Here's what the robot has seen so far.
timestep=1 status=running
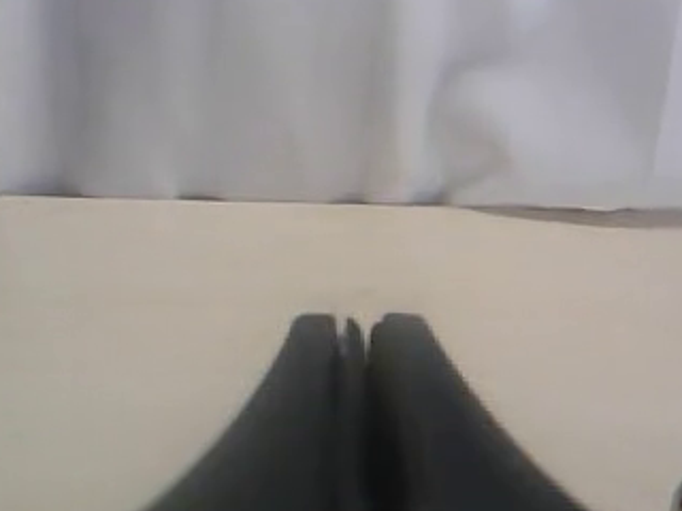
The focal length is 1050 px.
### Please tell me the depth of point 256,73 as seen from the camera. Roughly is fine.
Depth: 26 in.

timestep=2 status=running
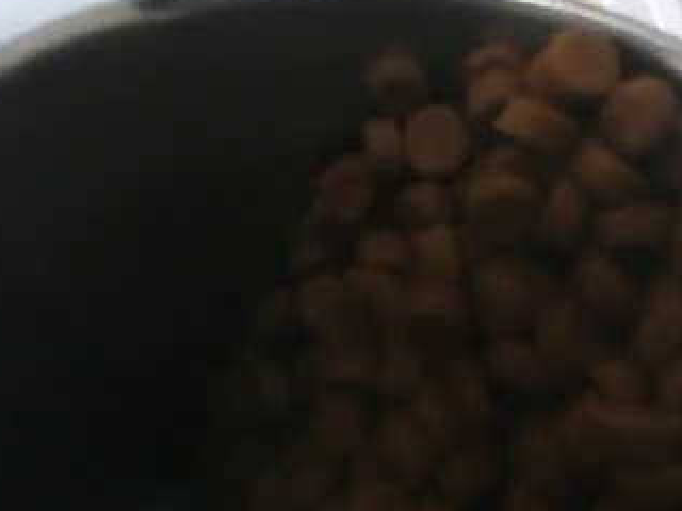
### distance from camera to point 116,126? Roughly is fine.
I'd say 4 in.

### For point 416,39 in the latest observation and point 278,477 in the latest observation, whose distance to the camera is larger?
Point 416,39 in the latest observation sits farther back.

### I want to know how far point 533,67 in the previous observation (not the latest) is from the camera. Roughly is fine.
I'd estimate 26 in.

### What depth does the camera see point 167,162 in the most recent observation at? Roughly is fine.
Depth: 4 in.

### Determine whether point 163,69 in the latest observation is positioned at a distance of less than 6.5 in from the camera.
yes

